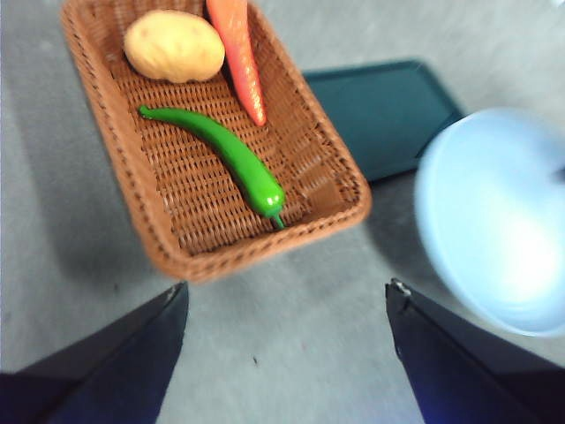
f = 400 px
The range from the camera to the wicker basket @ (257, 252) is 12 inches.
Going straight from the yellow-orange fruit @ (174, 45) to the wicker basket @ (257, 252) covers 8 inches.
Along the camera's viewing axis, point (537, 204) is 16 inches out.
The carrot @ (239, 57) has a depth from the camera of 16 inches.
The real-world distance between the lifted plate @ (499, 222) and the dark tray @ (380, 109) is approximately 7 inches.
